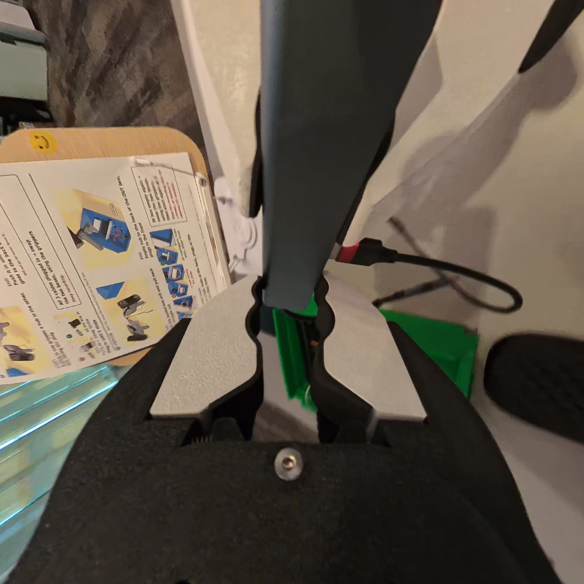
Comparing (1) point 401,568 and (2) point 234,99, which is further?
(2) point 234,99

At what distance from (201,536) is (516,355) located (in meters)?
0.388

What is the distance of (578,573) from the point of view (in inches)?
14.14

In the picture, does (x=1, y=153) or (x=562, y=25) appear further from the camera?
(x=1, y=153)

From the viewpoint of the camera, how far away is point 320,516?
4.3cm

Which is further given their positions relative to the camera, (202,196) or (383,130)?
(202,196)

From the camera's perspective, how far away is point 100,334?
0.377 metres

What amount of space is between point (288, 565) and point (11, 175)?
450 millimetres

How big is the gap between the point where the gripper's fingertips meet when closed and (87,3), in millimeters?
3152

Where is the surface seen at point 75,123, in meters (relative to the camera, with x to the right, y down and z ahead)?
(-2.633, -2.055, 2.986)

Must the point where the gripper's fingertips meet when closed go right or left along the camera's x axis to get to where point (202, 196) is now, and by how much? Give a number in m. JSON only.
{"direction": "left", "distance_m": 0.140}

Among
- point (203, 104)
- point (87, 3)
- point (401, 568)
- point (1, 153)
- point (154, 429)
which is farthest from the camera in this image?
point (87, 3)

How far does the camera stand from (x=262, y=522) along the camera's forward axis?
0.042 meters

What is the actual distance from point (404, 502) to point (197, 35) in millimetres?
107

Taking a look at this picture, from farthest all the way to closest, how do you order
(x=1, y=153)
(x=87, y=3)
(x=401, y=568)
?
(x=87, y=3) → (x=1, y=153) → (x=401, y=568)

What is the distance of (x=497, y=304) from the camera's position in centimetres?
30.7

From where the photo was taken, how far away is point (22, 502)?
2870 millimetres

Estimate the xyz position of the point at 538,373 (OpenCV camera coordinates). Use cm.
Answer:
(29.1, 9.7, 29.0)

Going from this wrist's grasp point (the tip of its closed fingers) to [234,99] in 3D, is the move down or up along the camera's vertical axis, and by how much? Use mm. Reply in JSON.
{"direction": "up", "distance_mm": 40}

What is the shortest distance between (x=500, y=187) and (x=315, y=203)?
1.001 ft

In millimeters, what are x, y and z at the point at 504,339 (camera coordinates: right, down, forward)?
(270, 60, 311)

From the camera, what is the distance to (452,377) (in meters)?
0.375

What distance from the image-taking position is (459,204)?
29.5cm

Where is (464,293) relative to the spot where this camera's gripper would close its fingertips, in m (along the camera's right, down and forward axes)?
(0.231, 0.011, 0.182)

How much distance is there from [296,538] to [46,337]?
0.469 m

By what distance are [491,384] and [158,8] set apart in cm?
232.7

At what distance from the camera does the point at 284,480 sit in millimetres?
48
